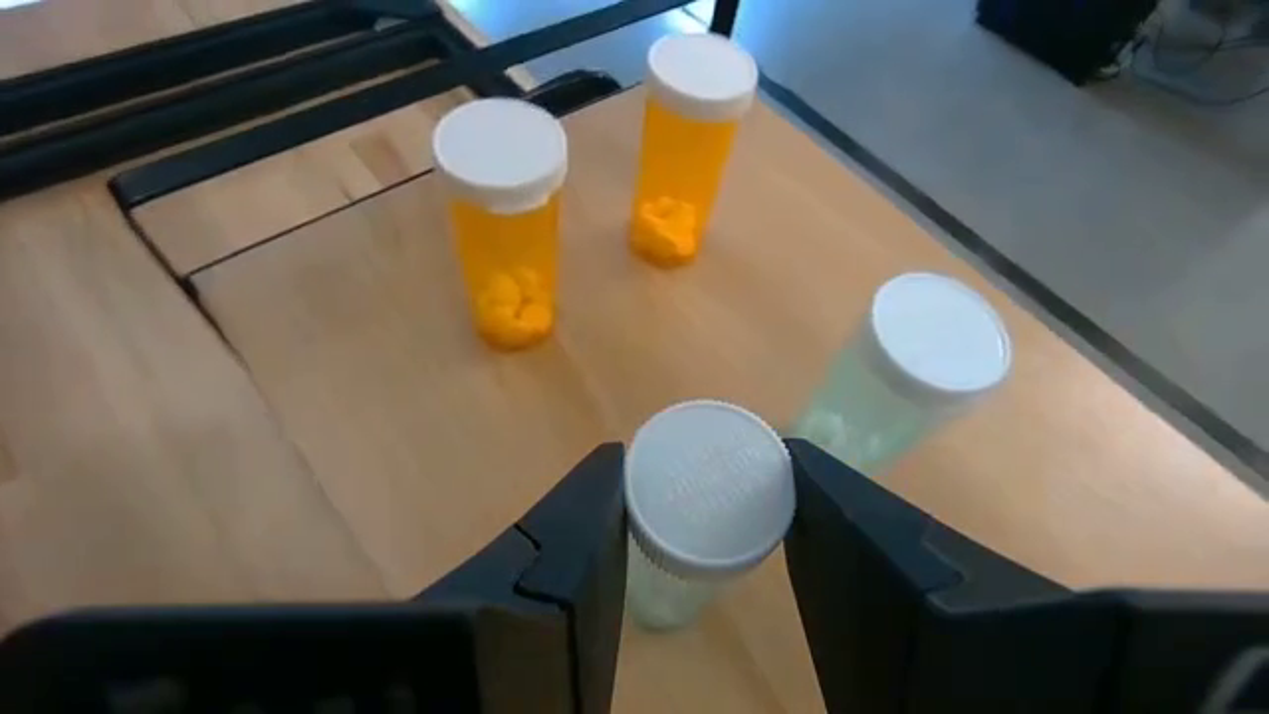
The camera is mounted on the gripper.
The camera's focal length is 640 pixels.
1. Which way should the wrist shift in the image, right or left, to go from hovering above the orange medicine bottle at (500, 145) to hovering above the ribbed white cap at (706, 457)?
right
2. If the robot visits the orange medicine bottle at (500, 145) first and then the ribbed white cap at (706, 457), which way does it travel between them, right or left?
right
